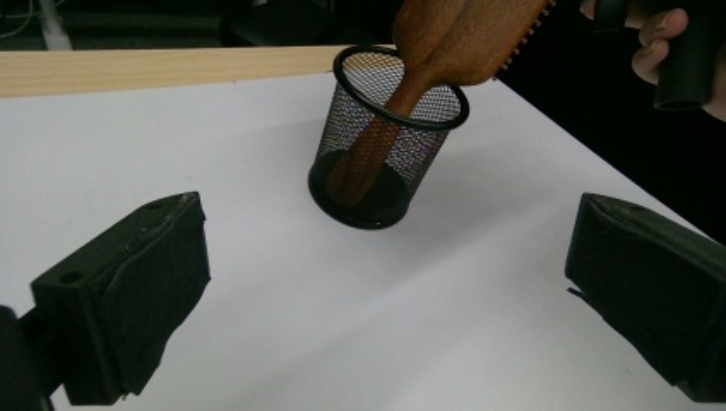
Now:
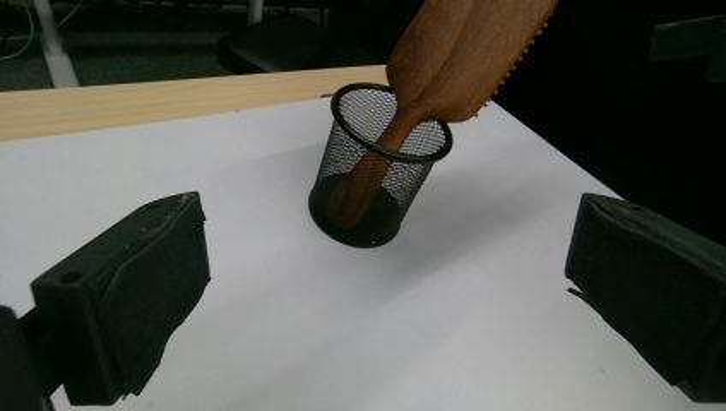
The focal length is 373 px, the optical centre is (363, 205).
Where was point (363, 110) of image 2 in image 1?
[368, 75]
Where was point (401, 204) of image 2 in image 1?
[410, 180]
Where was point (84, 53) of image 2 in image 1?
[84, 33]
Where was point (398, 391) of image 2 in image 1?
[403, 384]
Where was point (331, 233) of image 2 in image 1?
[332, 213]
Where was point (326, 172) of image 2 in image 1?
[326, 147]
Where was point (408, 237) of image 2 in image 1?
[416, 218]
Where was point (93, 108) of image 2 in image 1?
[77, 75]
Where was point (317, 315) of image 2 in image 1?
[315, 299]
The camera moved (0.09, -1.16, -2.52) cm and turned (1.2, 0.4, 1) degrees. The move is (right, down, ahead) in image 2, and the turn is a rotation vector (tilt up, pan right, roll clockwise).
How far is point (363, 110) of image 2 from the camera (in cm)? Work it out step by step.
In image 1: (368, 75)
Lens distortion: small
Without the rotation = (368, 75) rotated by (-1.2, -0.4, -1) degrees = (363, 84)
Shift in y = 84 - 110 = -26 px
Pixels from centre = 84 - 205 = -121 px
Depth = (focal length · move down - pixels from centre · move ahead) / shift = (373 · (-1.16) - (-121) · (-2.52)) / (-26) = (-432.68 - 304.92) / (-26) = -737.6 / (-26) = 28.4 cm
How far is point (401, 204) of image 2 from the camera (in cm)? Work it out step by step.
In image 1: (410, 180)
Lens distortion: small
Without the rotation = (410, 180) rotated by (-1.2, -0.4, -1) degrees = (407, 187)
Shift in y = 187 - 204 = -17 px
Pixels from centre = 187 - 205 = -18 px
Depth = (focal length · move down - pixels from centre · move ahead) / shift = (373 · (-1.16) - (-18) · (-2.52)) / (-17) = (-432.68 - 45.36) / (-17) = -478.04 / (-17) = 28.1 cm
